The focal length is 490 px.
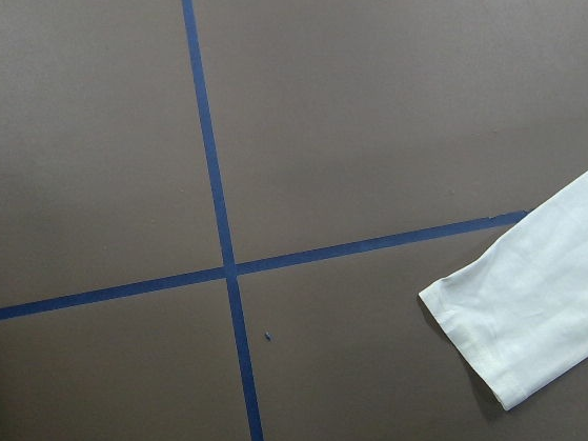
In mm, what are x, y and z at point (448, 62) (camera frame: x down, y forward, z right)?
(-146, 456, 143)

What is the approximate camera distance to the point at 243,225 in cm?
43.2

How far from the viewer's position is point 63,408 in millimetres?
406

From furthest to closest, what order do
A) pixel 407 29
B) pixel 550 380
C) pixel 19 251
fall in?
pixel 407 29 > pixel 19 251 > pixel 550 380

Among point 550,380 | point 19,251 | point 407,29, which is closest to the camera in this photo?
point 550,380

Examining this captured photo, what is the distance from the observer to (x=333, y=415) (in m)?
0.401

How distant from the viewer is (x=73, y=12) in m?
0.473

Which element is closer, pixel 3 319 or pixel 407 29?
pixel 3 319

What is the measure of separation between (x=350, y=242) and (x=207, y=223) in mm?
127

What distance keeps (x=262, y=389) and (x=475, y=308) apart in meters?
0.192

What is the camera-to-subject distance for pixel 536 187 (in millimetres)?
433

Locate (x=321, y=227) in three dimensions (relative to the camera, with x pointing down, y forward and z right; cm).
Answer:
(0.7, 43.0, 2.4)

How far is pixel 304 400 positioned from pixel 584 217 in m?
0.289

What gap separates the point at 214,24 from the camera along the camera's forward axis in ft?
1.535

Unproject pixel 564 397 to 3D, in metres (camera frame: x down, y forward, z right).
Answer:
(0.146, 0.400, 0.223)

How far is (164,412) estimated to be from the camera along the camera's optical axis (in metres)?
0.404

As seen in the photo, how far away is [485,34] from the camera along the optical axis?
0.460 m

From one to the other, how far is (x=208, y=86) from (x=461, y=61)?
0.772 ft

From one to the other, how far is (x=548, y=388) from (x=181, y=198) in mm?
351

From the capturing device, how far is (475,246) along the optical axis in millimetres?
425

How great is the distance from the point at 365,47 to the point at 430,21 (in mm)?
67

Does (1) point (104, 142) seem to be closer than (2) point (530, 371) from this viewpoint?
No

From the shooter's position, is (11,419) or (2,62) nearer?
(11,419)
